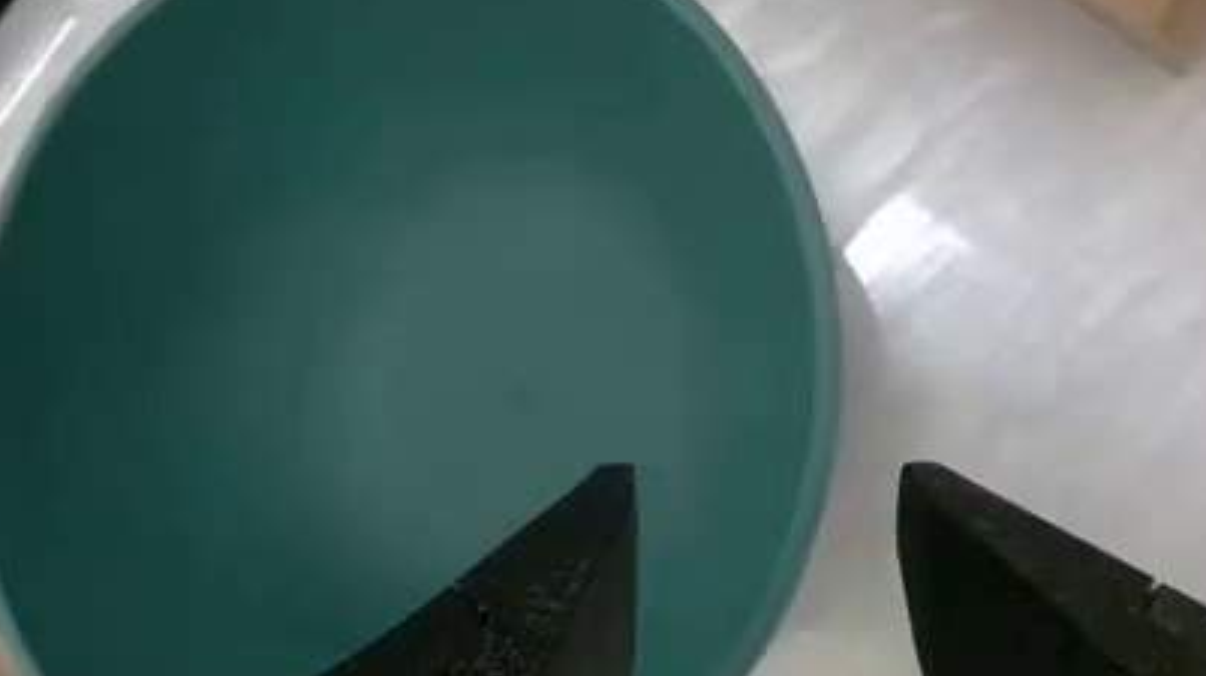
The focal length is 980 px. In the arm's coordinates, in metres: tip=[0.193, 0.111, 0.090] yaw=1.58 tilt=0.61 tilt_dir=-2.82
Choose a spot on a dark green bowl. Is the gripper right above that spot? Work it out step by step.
Dark green bowl: pixel (407, 268)
Spot straight below the gripper: (829, 531)
Error right in the picture: about -0.089 m
Error up in the picture: about 0.058 m
Picture right, in the arm's axes = (cos(yaw), sin(yaw)) = (cos(1.58), sin(1.58)) = (-0.009, 1.000)
Picture up, in the arm's axes = (-sin(yaw), cos(yaw)) = (-1.000, -0.009)
Move = error right * picture right + error up * picture up = -0.089 * (-0.009, 1.000) + 0.058 * (-1.000, -0.009) = (-0.057, -0.090) m
Goal = tip + move = (0.193, 0.111) + (-0.057, -0.090) = (0.136, 0.021) m
Distance to move = sqrt((-0.057)^2 + (-0.090)^2) = 0.107 m
Lined up (within 0.02 m)? 0.107 >= 0.02, so no
